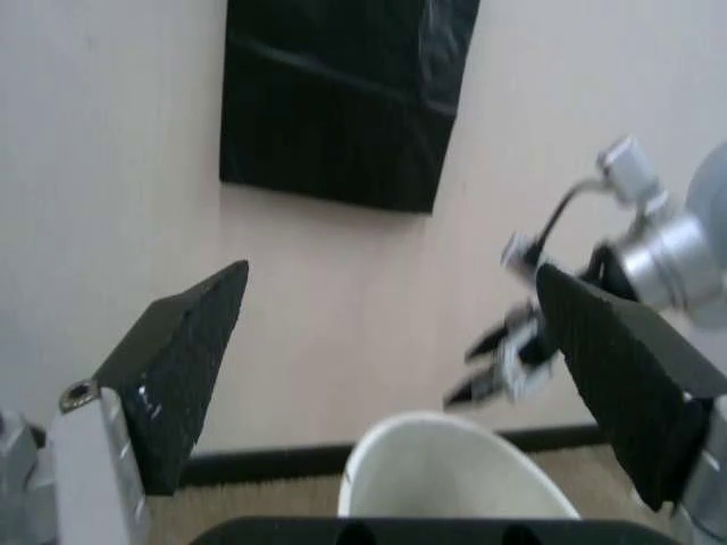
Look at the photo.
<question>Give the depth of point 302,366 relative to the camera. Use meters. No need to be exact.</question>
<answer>0.61 m</answer>
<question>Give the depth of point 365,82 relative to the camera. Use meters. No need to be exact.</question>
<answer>0.47 m</answer>
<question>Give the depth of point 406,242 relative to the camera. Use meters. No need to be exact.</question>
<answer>0.59 m</answer>
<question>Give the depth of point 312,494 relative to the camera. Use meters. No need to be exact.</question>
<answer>0.67 m</answer>
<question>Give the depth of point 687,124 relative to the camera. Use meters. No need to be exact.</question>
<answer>0.69 m</answer>
